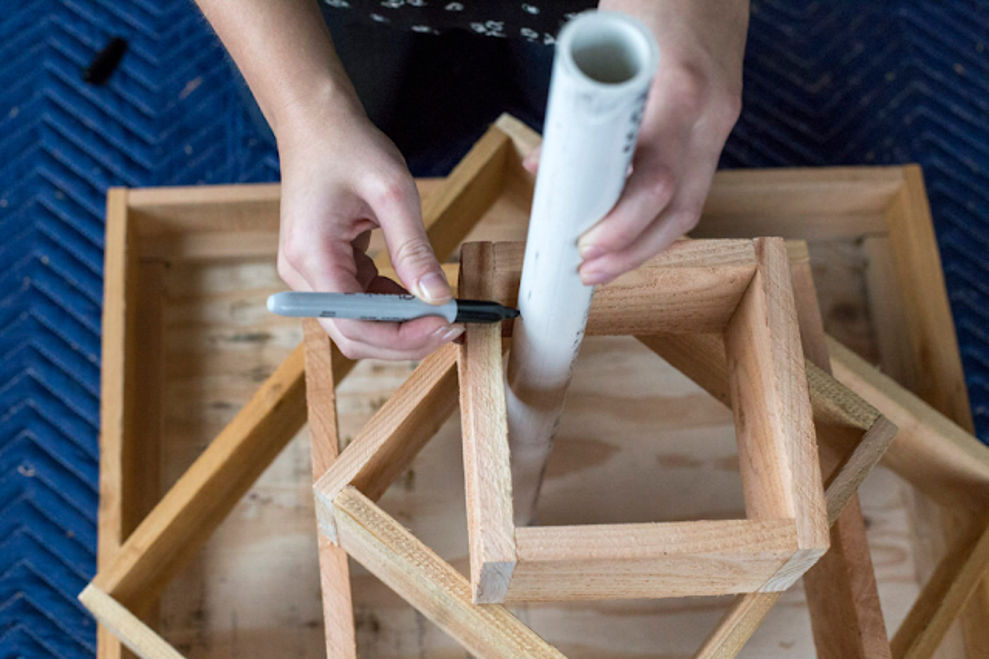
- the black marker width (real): 1.3 centimetres
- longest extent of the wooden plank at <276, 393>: 43.3 centimetres
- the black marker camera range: 68.8 centimetres
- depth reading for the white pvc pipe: 58.7 centimetres
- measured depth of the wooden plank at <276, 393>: 90.7 centimetres
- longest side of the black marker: 13.1 centimetres
